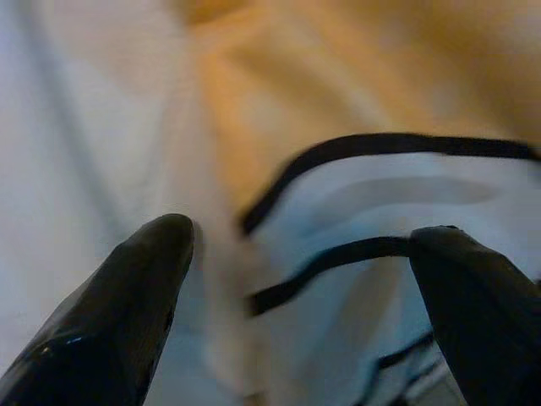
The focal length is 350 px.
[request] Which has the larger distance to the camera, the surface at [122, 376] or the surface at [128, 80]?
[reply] My answer is the surface at [128, 80].
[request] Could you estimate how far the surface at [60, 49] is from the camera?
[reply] Around 9.2 centimetres.
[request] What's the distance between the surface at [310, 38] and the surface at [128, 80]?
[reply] Roughly 5.3 centimetres.
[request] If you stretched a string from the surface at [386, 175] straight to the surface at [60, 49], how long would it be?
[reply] Straight line: 10.0 centimetres.
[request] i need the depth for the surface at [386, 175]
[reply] Somewhere near 10.6 centimetres.
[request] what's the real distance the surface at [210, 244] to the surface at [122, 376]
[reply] Somewhere around 4.9 centimetres.
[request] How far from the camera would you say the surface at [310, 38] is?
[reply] Maybe 10.0 centimetres.
